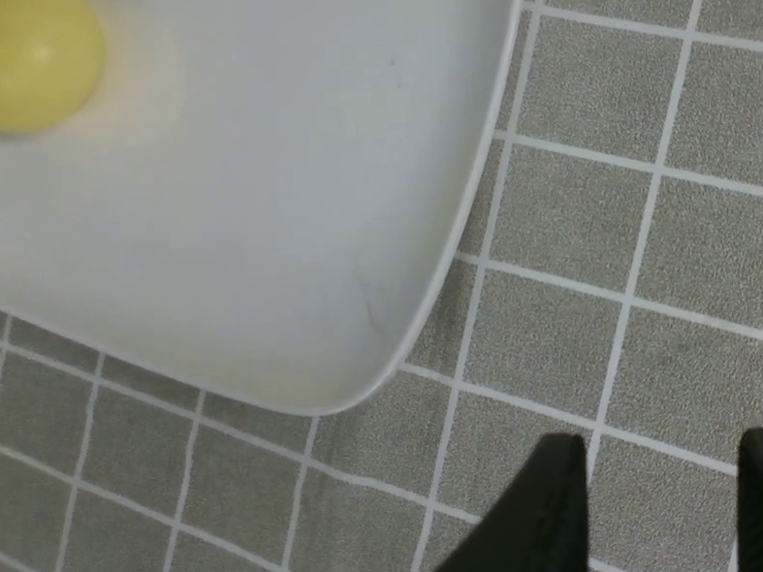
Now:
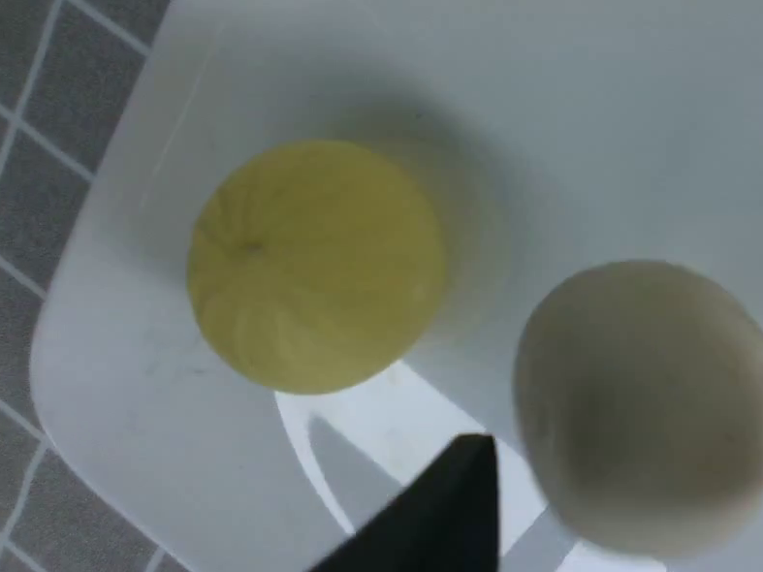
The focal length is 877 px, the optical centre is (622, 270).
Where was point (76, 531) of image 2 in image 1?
out of view
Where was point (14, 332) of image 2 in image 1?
out of view
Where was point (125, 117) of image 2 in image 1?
out of view
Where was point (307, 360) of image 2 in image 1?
[1, 84]
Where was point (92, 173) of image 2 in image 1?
out of view
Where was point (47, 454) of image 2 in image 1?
out of view
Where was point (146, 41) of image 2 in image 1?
out of view
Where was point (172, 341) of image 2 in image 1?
out of view
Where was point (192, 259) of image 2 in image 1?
out of view
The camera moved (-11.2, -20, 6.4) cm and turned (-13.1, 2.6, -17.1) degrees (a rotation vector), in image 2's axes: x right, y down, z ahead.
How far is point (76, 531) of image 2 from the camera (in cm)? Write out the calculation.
Same point in image 1: out of view, so can't triangulate
Depth by eye: about 26.7 cm
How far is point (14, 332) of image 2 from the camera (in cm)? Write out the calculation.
Same point in image 1: out of view, so can't triangulate
Depth by eye: about 26.2 cm
